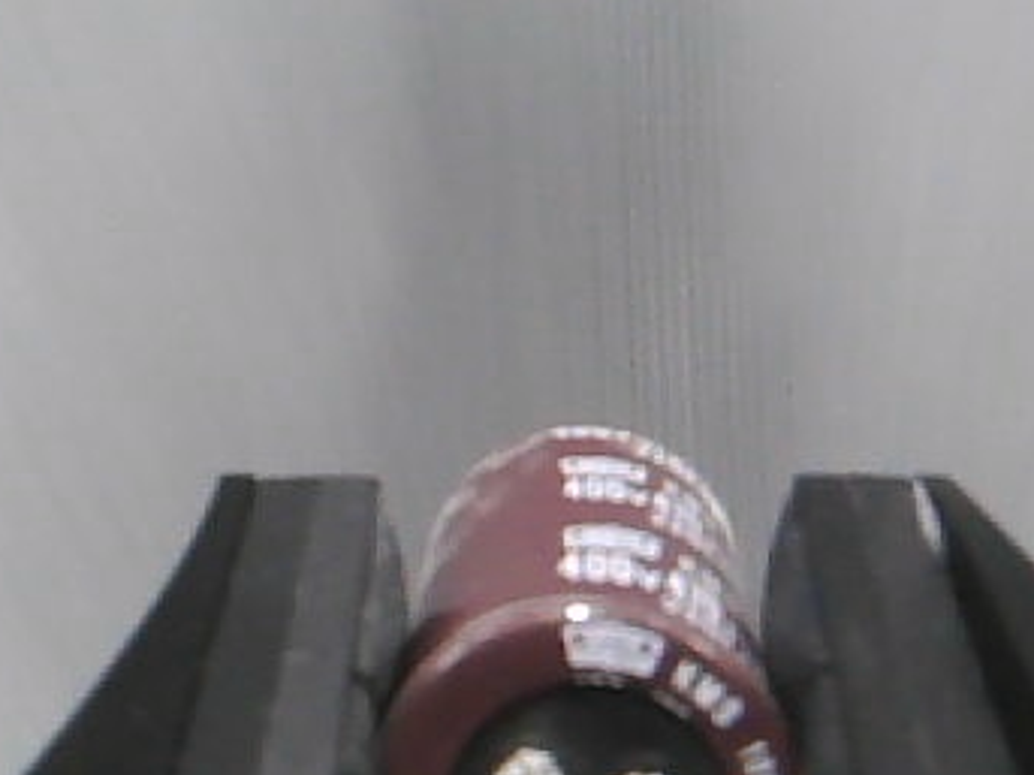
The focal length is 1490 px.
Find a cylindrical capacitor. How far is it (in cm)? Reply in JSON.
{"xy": [586, 746], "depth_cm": 9.7}
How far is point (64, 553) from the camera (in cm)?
21.7
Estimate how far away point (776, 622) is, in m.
0.100
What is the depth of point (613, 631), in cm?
9.6
